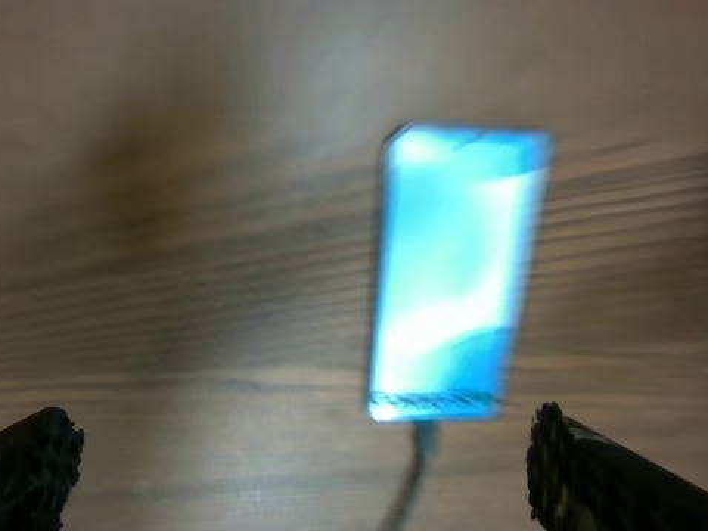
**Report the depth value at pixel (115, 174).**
I'd estimate 0.208 m.

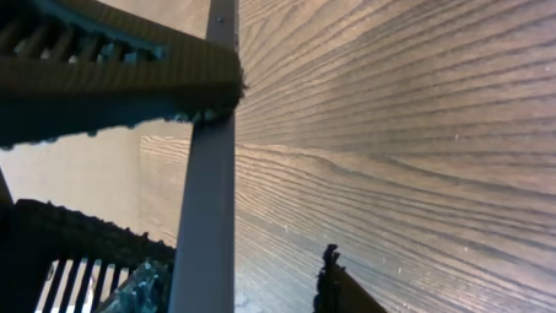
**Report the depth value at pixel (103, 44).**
I'd estimate 0.076 m.

